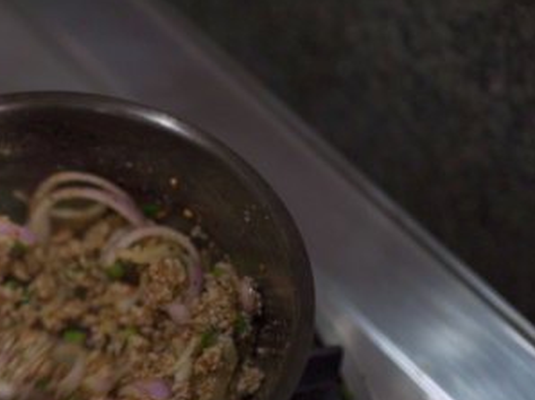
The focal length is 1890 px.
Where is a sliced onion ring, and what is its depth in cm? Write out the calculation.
Pixel: (79, 194)
Endpoints: (27, 214), (135, 205)
Size in the image = sqrt((135 - 27)**2 + (214 - 205)**2) = 108 px
Actual size ~ 3.7 cm
Distance = focal length * actual size / size in the image = 1890 * 3.7 / 108 = 64.8 cm
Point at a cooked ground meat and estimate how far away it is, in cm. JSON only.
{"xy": [60, 341], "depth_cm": 62.6}
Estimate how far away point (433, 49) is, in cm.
69.1
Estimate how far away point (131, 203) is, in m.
0.643
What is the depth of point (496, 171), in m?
0.697
